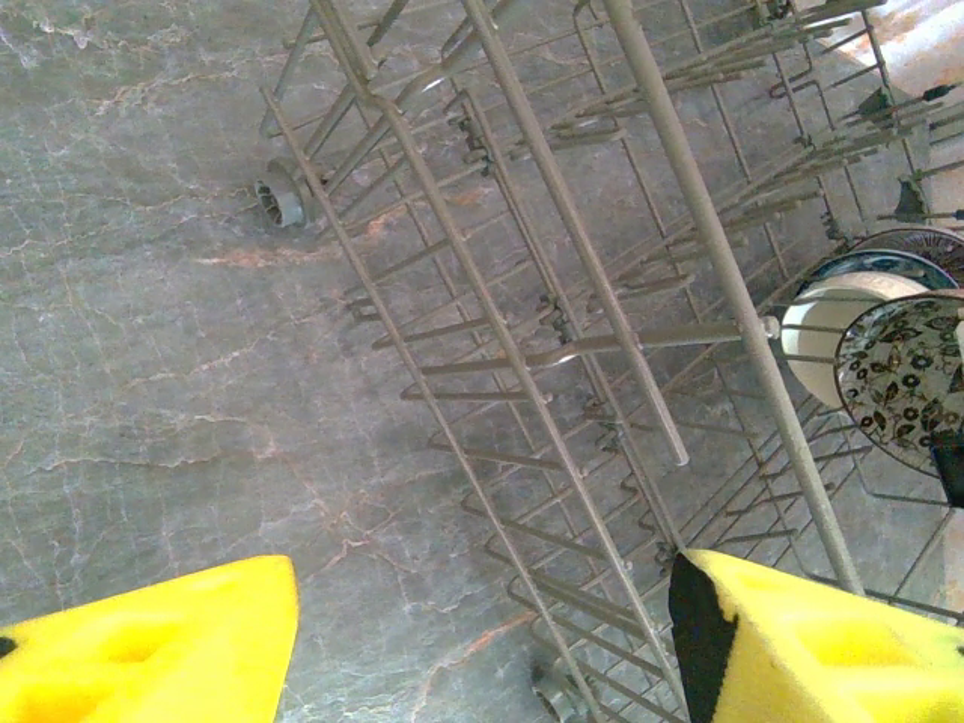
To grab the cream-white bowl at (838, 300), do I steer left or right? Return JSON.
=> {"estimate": "right"}
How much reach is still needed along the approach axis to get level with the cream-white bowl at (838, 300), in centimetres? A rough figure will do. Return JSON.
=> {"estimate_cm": 33}
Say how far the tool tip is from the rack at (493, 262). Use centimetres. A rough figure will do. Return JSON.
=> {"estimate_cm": 30}
